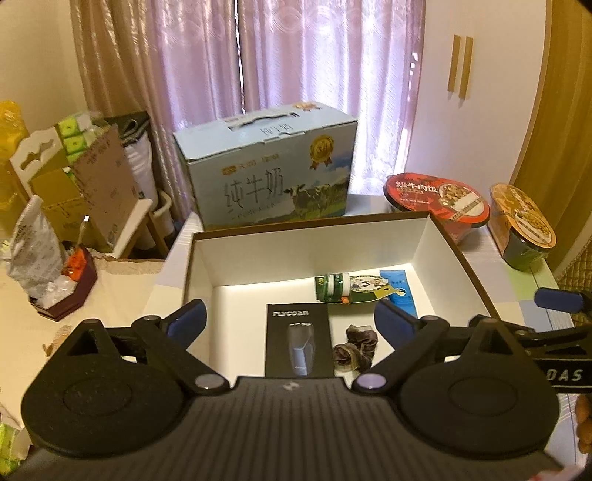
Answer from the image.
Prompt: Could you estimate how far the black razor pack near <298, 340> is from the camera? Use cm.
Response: 31 centimetres.

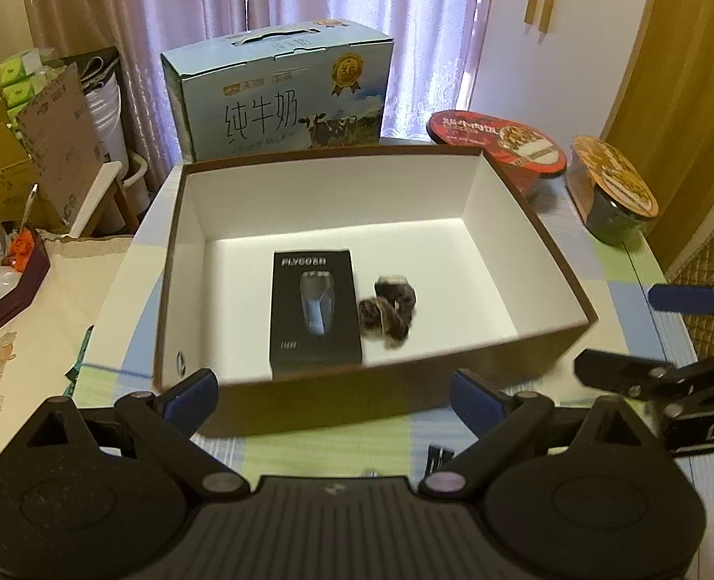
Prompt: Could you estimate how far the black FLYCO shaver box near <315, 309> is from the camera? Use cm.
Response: 34 centimetres.

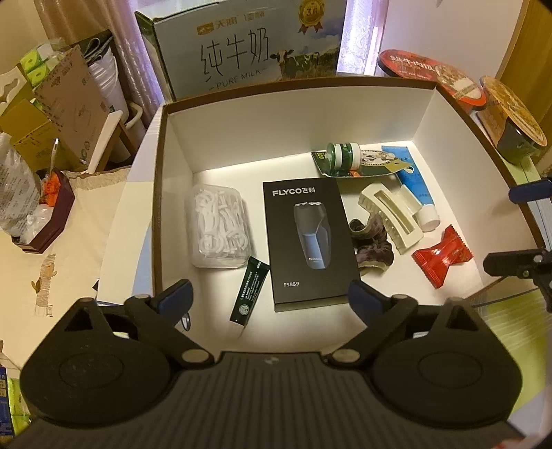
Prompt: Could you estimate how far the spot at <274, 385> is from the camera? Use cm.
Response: 5 centimetres.

